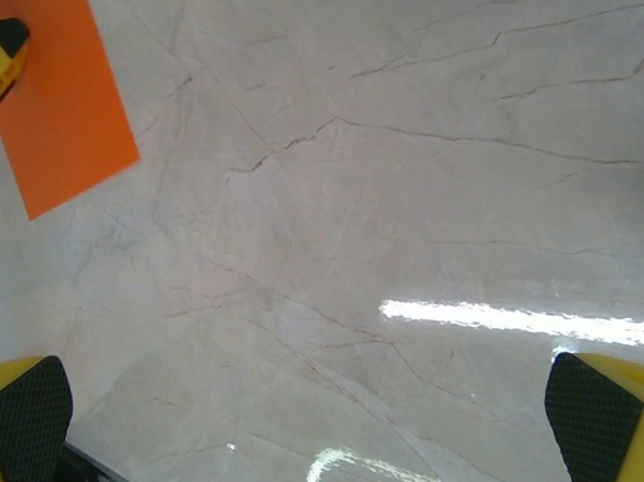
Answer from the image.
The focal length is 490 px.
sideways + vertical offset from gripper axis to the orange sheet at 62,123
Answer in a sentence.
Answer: The alignment correction needed for the orange sheet at 62,123 in the gripper's own frame is 0.16 meters left and 0.03 meters down.
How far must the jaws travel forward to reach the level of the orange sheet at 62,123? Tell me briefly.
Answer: 0.24 meters or so.
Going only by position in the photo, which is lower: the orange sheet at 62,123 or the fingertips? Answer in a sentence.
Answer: The fingertips are lower in the photo.
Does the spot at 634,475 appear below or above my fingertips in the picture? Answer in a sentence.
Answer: The spot at 634,475 appears below the fingertips in the picture.
